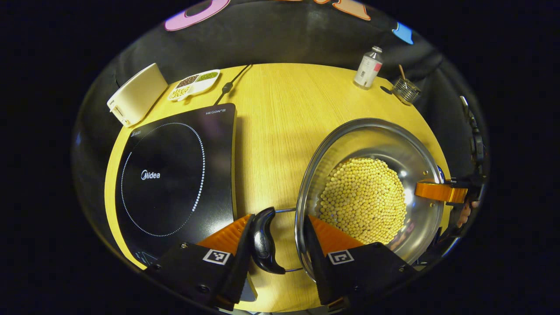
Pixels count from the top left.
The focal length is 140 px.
At what distance from the camera does the point at x=220, y=251 appear? Give it in millimeters. No need to be exact.

64

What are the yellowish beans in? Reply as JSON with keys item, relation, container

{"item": "yellowish beans", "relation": "in", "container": "metal pot"}

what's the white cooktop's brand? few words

It's black, brand is Midea

the black induction cooktop at x=175, y=175 vs the wooden table at x=280, y=113, which is further away

wooden table

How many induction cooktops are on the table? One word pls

One

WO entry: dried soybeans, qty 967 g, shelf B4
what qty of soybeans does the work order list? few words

967 g

